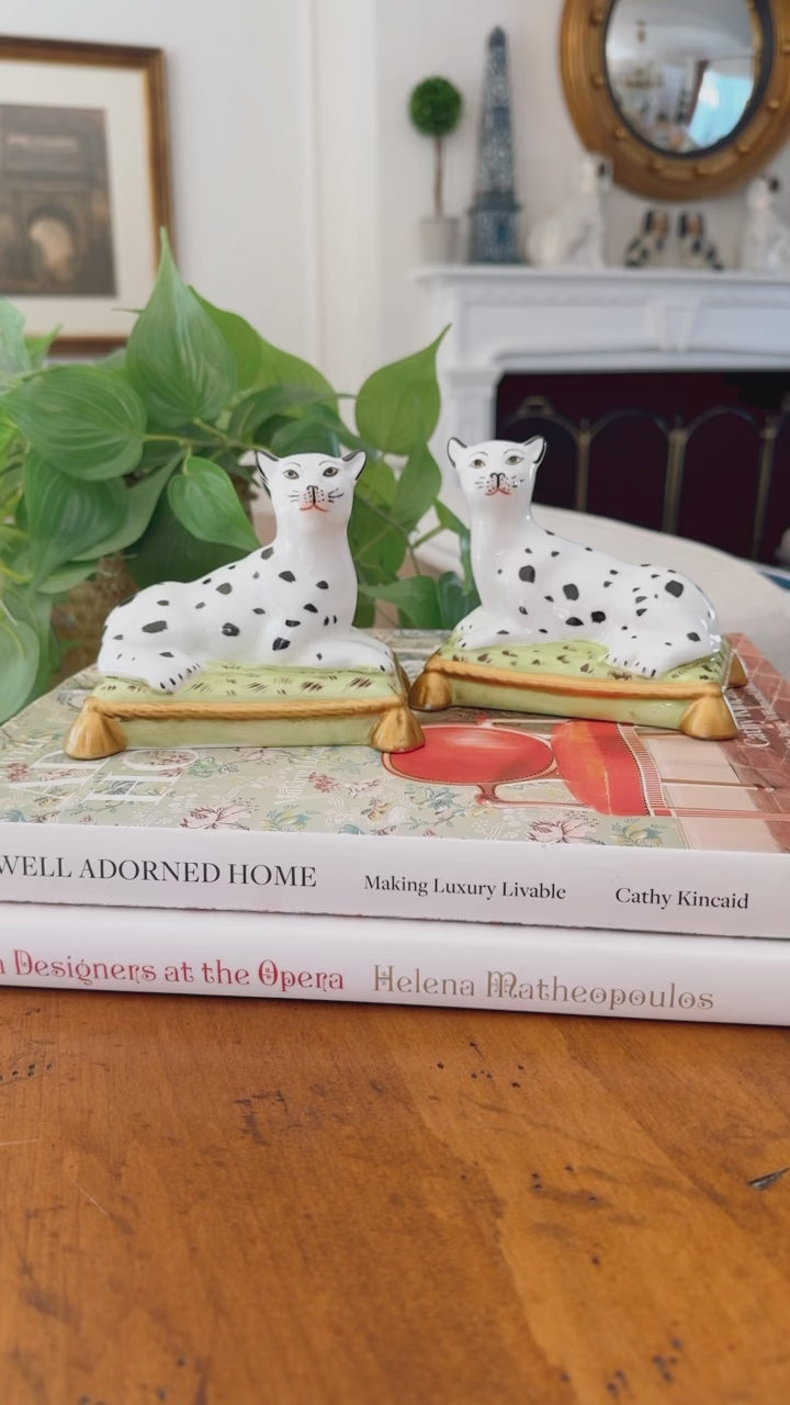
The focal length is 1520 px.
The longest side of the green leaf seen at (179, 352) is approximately 0.1 m.
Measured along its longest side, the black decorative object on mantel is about 0.4 m.
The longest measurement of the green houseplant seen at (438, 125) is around 0.3 m.
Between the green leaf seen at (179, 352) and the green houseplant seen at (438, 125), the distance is 2.0 m.
